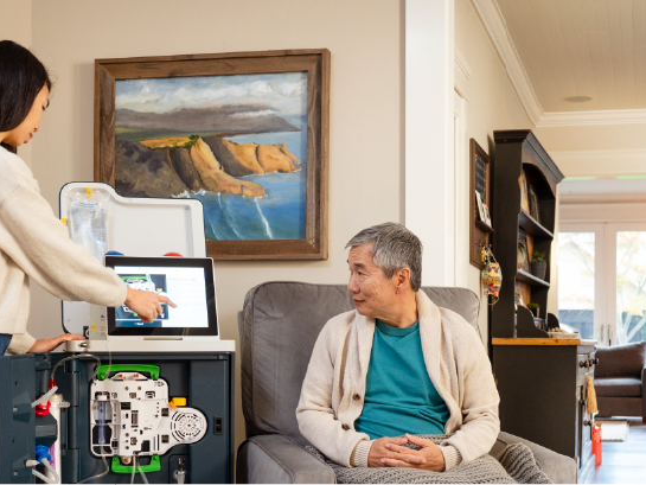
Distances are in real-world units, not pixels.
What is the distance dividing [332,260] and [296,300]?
0.69m

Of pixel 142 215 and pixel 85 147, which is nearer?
pixel 142 215

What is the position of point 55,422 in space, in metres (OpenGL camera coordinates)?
(-0.60, -0.40, -2.04)

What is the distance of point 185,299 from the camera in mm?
2479

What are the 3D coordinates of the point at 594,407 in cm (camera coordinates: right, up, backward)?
(147, -89, -499)

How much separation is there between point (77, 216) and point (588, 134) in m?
5.29

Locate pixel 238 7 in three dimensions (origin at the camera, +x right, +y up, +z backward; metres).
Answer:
(-0.30, 0.85, -3.30)

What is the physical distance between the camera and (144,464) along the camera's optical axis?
7.60ft

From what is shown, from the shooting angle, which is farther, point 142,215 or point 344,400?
point 142,215

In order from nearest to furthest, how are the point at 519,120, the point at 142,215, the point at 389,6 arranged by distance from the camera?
1. the point at 142,215
2. the point at 389,6
3. the point at 519,120

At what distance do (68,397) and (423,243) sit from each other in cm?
142

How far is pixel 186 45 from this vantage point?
333 cm

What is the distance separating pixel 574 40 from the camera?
524cm

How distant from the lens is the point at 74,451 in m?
2.22

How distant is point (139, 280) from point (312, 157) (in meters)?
0.98

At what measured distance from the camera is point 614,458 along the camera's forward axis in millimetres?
5994

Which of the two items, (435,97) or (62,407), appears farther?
(435,97)

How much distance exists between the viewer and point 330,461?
7.24 feet

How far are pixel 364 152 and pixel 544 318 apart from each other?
3008 mm

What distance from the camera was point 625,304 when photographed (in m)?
10.1

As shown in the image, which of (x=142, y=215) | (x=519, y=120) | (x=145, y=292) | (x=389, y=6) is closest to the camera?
(x=145, y=292)

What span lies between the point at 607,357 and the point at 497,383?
5.34 meters

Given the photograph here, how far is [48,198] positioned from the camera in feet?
11.1
